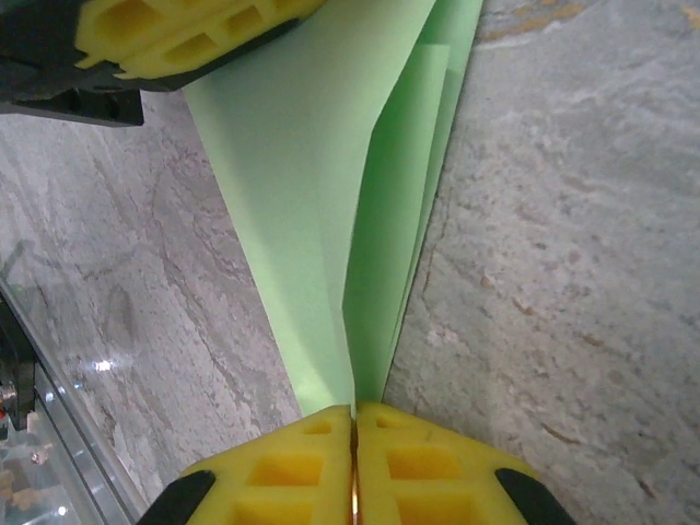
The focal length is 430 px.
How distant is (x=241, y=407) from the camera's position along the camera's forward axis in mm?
128

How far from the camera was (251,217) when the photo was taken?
0.114 metres

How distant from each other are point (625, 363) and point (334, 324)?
0.056 meters

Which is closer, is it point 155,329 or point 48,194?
point 155,329

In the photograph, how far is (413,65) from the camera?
0.247 feet

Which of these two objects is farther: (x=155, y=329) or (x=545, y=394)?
(x=155, y=329)

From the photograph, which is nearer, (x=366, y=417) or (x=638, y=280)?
(x=638, y=280)

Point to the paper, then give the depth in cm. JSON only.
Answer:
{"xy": [317, 219], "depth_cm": 9.7}

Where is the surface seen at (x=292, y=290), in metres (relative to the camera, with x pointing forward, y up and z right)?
(0.105, -0.007, -0.014)

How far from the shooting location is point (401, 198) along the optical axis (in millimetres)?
81

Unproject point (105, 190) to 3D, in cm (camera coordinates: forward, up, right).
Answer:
(18.0, 3.1, -10.5)

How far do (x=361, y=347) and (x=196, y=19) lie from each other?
0.225ft

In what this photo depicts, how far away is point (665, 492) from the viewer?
6.0 centimetres

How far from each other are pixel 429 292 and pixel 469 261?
0.034 ft

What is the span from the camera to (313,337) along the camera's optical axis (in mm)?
102

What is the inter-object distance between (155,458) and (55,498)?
18.3 cm

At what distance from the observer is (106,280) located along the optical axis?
0.189 metres

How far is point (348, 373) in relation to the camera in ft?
0.310
